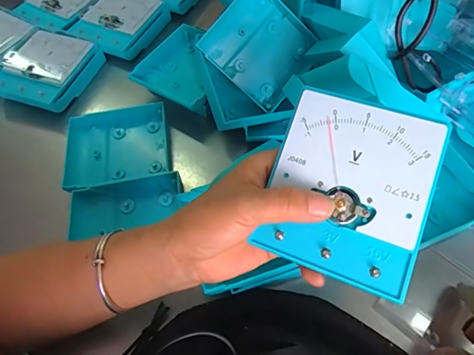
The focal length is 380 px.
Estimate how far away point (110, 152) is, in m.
0.430
